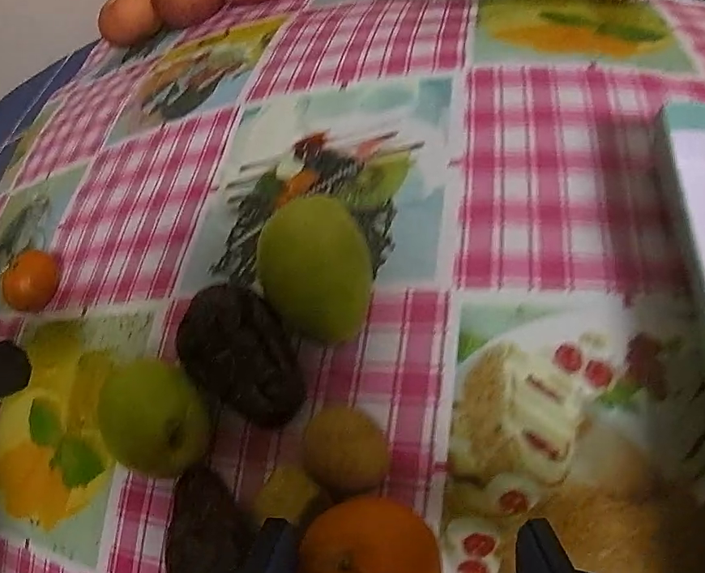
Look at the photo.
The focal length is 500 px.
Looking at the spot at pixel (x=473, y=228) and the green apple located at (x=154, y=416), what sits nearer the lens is the green apple located at (x=154, y=416).
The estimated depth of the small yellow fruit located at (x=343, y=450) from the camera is 132mm.
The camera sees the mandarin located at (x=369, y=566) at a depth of 104mm.
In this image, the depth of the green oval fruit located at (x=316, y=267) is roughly 154mm.
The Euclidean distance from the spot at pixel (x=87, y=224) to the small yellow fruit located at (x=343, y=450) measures 230mm.
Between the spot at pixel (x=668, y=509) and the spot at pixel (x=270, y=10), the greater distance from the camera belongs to the spot at pixel (x=270, y=10).
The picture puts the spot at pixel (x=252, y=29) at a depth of 335mm.
